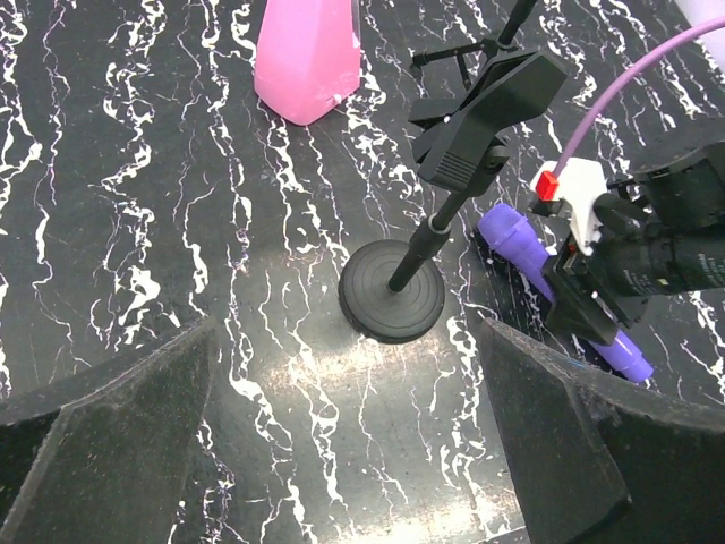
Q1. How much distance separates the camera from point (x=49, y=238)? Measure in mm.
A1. I'd say 427 mm.

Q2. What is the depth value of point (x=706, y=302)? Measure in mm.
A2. Close to 523 mm.

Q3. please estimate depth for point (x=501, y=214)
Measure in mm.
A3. Its depth is about 468 mm.

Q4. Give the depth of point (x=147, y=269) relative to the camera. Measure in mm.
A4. Maybe 431 mm.

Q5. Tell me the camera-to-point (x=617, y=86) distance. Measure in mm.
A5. 305 mm from the camera.

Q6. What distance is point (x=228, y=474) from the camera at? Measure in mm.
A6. Around 377 mm.

